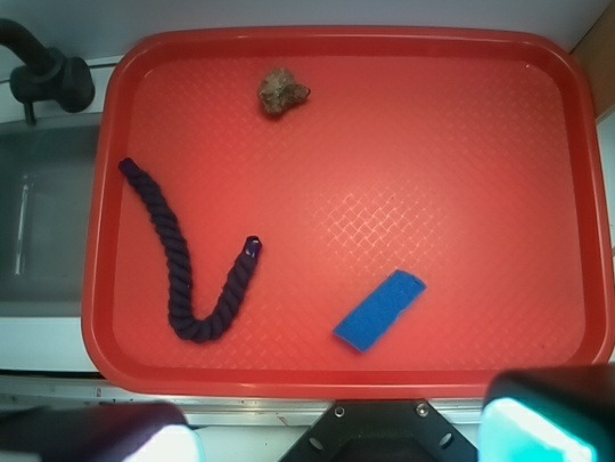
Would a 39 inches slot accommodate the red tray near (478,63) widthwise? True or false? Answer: true
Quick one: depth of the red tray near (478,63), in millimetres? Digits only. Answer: 309
